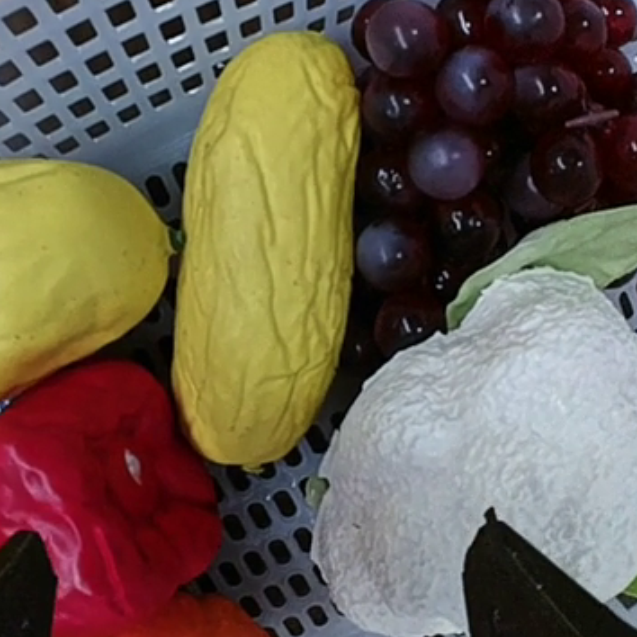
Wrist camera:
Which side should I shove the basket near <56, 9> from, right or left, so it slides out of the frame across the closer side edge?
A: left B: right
B
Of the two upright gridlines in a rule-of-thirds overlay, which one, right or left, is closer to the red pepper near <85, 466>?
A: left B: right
A
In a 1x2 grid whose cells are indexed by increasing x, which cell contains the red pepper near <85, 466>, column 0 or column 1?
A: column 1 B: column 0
B
